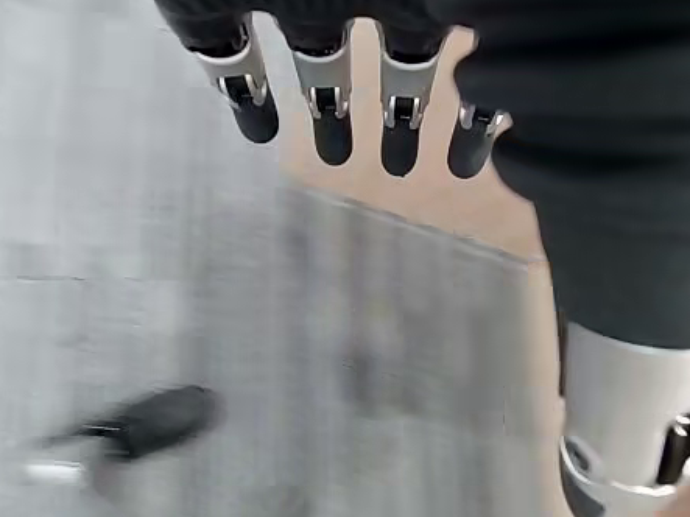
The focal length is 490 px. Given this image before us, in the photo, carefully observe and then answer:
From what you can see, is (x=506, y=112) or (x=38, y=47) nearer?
(x=506, y=112)

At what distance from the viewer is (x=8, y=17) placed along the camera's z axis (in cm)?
64.8

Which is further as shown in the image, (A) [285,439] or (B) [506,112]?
(A) [285,439]

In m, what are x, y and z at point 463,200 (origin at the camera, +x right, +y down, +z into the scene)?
(0.147, -0.072, 0.600)

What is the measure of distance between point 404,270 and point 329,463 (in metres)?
0.28

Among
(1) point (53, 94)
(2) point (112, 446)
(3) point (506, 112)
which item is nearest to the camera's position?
(3) point (506, 112)

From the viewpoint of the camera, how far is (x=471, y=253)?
72.4 cm

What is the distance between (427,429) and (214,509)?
0.922ft

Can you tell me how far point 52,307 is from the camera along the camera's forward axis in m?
0.56

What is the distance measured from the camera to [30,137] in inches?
24.11

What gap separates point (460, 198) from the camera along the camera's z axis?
598mm

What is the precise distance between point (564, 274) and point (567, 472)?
39 mm

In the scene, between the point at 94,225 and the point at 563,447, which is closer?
the point at 563,447

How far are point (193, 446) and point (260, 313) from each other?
0.567 ft

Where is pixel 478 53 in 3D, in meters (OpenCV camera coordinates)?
(0.018, -0.027, 0.066)

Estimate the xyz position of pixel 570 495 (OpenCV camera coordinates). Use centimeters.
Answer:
(4.2, 4.4, 8.6)

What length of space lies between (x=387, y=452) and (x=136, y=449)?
0.30 m

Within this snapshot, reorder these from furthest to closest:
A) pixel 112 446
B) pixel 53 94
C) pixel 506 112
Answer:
pixel 53 94 → pixel 112 446 → pixel 506 112

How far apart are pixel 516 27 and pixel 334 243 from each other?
2.015 ft

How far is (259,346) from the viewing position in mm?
608

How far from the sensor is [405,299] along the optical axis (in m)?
0.68

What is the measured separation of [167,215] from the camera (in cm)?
62.5

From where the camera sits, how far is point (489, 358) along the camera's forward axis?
0.69 m
